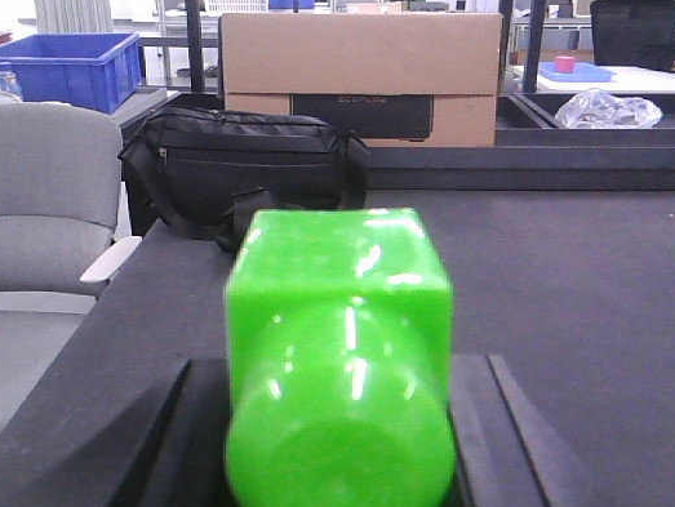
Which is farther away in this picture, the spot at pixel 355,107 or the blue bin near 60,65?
The blue bin near 60,65.

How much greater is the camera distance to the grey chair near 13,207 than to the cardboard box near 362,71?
About 32.9 cm.

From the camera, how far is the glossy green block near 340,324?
About 8.3 cm.

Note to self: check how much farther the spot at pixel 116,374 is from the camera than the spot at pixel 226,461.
About 51.7 cm.

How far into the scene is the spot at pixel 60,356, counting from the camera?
About 62.9 cm.

